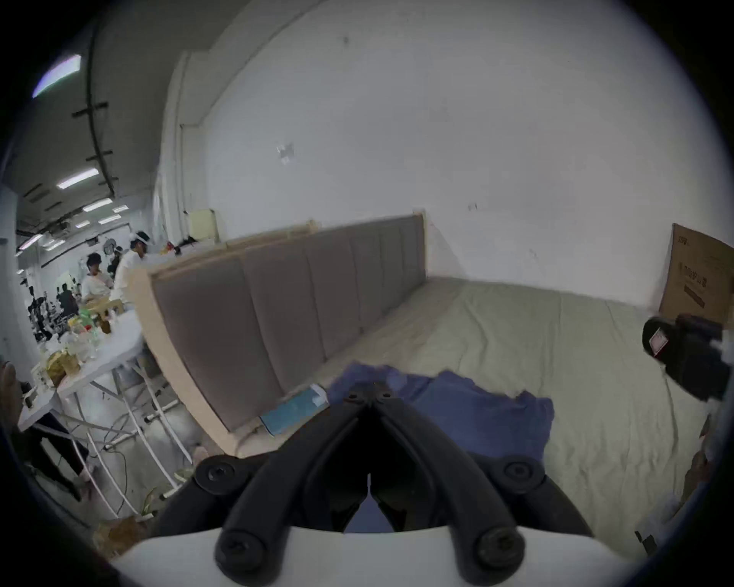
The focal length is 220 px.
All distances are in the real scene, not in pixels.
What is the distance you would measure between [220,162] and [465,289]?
122.64 inches

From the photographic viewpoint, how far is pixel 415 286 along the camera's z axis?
1.04m

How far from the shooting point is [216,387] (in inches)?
12.79

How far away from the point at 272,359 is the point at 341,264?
29.9cm

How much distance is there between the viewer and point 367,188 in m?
1.22

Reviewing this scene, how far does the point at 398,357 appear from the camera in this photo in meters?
0.57

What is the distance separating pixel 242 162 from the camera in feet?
5.90

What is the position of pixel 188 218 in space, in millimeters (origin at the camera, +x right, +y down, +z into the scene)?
(-2482, -1055, 2233)

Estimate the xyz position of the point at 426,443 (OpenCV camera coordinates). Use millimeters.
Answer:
(20, 50, 60)

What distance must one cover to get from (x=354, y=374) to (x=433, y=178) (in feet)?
3.30

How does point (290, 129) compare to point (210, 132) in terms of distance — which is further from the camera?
point (210, 132)

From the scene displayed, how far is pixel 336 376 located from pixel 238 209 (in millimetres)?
2433

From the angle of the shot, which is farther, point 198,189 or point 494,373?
point 198,189

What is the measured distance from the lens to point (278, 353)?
446 mm

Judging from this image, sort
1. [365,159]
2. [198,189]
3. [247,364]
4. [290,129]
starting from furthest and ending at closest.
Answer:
[198,189] → [290,129] → [365,159] → [247,364]

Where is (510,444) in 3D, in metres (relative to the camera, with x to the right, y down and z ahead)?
(0.259, 0.271, 0.274)

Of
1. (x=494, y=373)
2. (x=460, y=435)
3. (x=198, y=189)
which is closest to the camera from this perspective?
(x=460, y=435)

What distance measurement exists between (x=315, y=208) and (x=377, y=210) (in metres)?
0.52

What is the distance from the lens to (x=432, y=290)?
3.273 feet

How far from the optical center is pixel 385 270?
2.563 feet

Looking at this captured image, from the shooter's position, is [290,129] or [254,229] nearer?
[290,129]

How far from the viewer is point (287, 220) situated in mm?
1705

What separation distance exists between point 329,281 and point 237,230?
7.800 feet
